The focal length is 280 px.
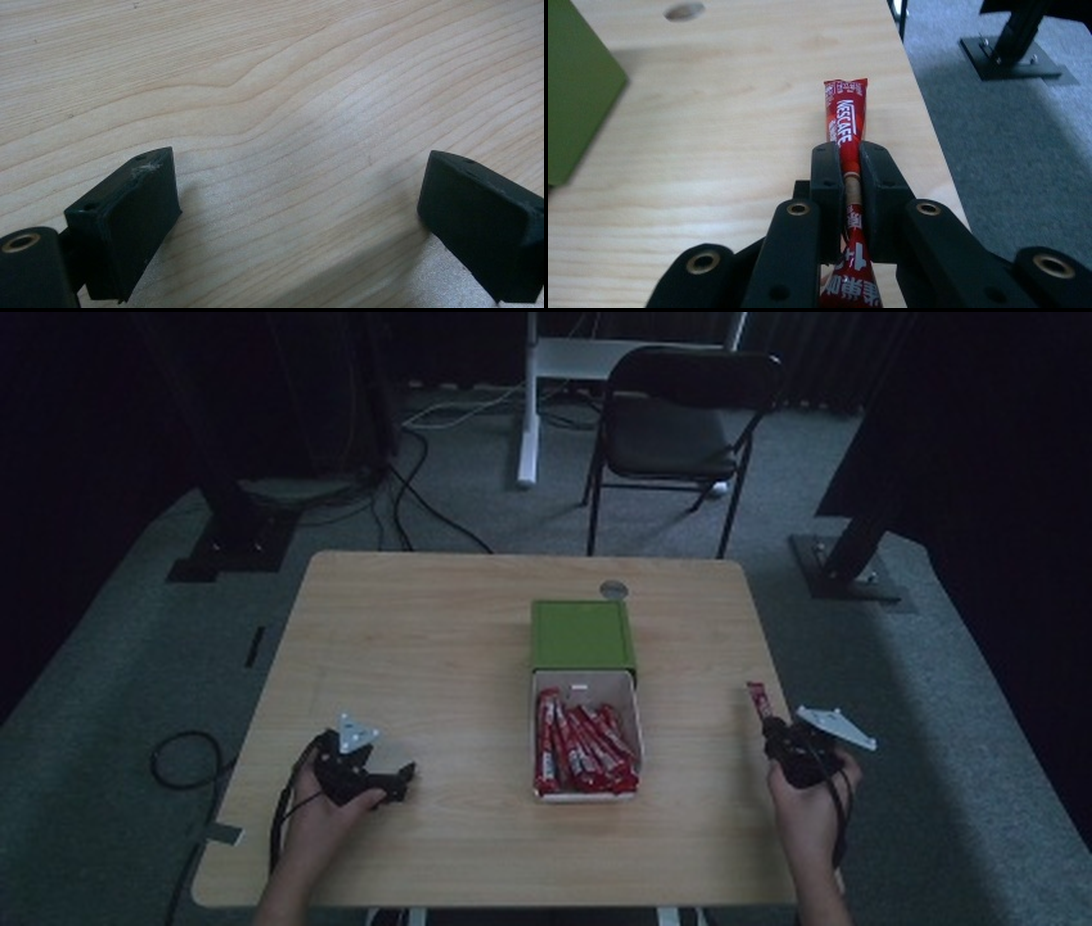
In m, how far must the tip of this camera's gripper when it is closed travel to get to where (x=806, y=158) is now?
0.083

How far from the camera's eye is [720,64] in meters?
0.273

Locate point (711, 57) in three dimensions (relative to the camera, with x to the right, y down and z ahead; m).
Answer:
(-0.110, -0.097, 0.282)

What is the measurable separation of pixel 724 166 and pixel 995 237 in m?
0.828

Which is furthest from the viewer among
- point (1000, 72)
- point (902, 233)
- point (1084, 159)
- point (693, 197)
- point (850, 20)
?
point (1000, 72)

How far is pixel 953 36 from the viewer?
1.372 m

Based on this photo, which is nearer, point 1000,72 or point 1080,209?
point 1080,209

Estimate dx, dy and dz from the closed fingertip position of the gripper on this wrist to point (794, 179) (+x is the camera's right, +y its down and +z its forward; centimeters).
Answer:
(-2.6, 1.0, 7.2)

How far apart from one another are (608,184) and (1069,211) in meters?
1.064

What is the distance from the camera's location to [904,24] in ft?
3.951

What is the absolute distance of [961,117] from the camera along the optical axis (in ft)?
3.430

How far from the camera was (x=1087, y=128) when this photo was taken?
37.99 inches

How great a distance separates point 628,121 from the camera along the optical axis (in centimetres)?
23.3

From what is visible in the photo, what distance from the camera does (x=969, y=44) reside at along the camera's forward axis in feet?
4.169

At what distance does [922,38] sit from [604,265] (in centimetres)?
152.9

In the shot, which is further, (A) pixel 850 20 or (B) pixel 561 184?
(A) pixel 850 20

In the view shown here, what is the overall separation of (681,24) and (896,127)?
0.967 ft

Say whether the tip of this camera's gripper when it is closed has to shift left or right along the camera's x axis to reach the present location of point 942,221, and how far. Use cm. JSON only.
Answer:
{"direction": "right", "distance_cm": 2.0}

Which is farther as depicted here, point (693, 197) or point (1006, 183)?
point (1006, 183)

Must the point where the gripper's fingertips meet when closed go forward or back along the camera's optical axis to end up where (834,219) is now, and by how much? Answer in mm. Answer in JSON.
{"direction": "back", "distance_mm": 34}

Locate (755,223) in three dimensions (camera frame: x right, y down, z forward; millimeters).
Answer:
(-38, 42, 166)

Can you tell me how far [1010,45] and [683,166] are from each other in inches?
52.91

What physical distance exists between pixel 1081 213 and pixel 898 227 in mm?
1026

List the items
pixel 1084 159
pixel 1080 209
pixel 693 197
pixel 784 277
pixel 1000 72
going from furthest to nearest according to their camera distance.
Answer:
pixel 1000 72 → pixel 1084 159 → pixel 1080 209 → pixel 693 197 → pixel 784 277

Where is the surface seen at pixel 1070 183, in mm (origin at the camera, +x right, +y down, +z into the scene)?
(769, 90, 848)

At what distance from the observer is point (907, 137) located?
198 mm

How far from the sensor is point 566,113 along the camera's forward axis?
0.198 m
